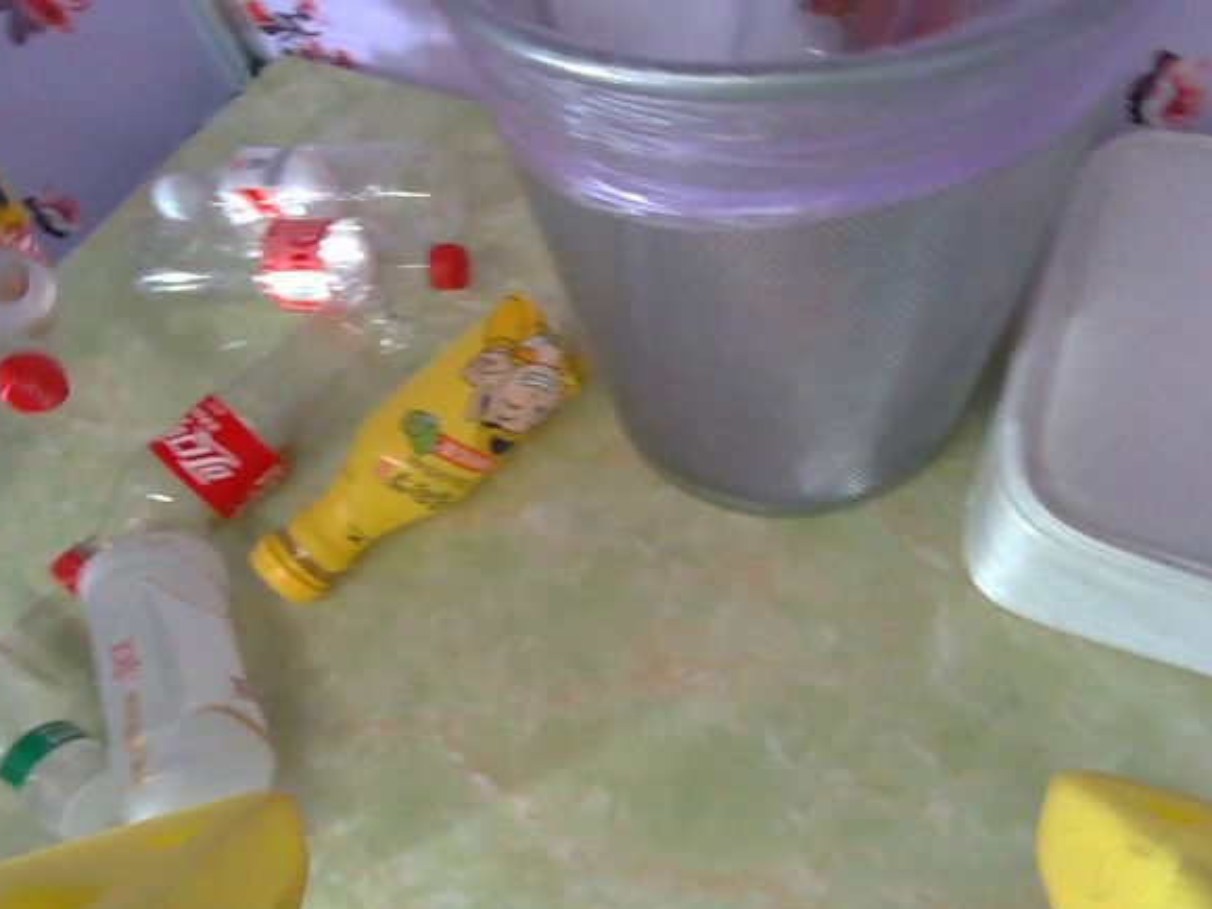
the yellow squeeze bottle at [454, 418] length estimate (cm) ... 20.2
the yellow squeeze bottle at [454, 418] est. width (cm) ... 6.3
the red cap at [450, 262] depth (cm) ... 52.1
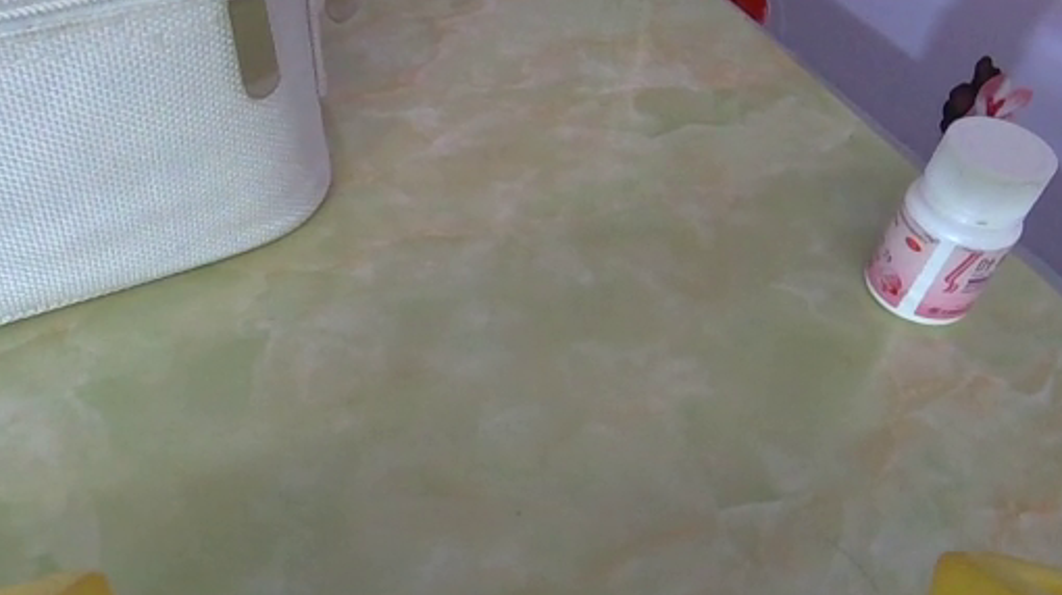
the bottle length estimate (cm) ... 5.6
the bottle est. width (cm) ... 2.7
the bottle depth (cm) ... 20.0
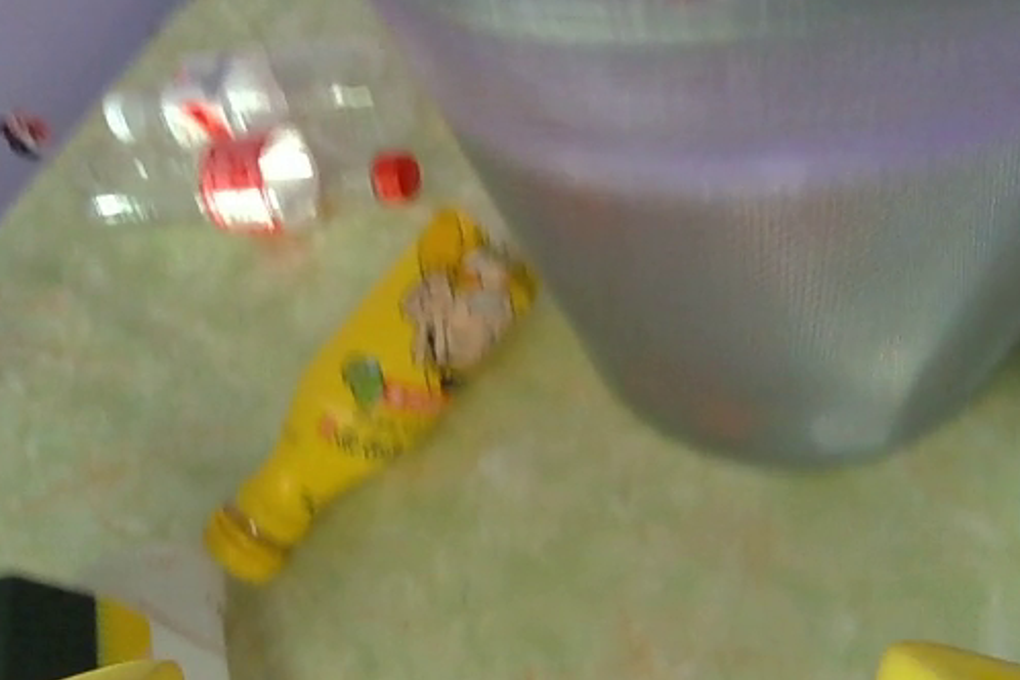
the yellow squeeze bottle at [375, 388] depth (cm) ... 37.3
